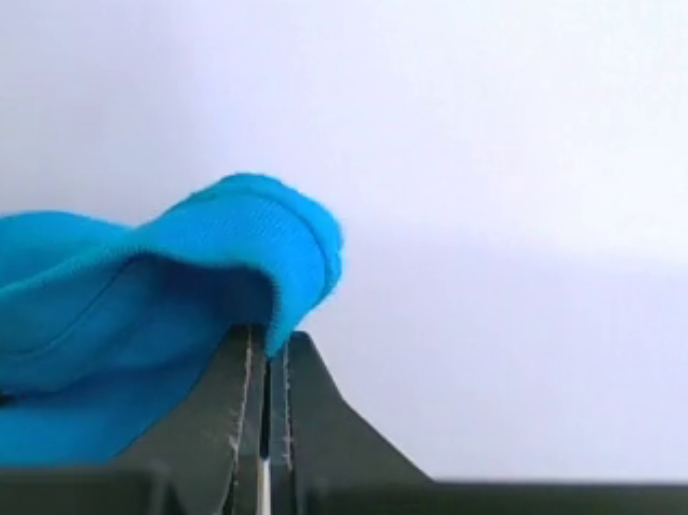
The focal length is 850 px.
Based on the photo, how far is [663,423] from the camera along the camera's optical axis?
0.546 meters

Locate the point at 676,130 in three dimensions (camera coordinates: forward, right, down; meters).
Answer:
(0.472, 0.180, -0.069)

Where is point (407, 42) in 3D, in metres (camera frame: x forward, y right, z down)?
(0.473, 0.035, -0.120)

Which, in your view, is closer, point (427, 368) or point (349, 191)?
point (349, 191)

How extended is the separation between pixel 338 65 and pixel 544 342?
21.2 cm

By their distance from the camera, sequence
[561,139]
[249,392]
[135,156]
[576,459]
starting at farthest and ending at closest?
[576,459] → [135,156] → [561,139] → [249,392]

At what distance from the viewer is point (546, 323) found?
530 millimetres

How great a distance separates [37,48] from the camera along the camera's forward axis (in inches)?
19.86

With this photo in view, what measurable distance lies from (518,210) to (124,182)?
0.800 feet

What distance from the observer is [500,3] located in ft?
1.502

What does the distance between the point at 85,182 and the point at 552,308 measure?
0.304 meters

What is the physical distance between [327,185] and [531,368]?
0.174 meters

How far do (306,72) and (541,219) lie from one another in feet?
0.531

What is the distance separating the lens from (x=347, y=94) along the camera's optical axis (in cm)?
49.0

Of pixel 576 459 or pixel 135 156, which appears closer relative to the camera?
pixel 135 156

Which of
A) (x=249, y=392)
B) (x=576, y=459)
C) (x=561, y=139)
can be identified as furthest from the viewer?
(x=576, y=459)

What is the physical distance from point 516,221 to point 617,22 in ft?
0.405

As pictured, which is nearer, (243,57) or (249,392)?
(249,392)

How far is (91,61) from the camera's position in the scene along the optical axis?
0.503m

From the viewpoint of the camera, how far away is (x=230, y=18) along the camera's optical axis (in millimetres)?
482

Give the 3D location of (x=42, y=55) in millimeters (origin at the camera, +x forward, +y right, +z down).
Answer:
(505, -185, -124)

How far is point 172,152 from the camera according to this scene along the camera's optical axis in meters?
0.519

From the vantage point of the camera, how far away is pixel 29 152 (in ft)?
1.748
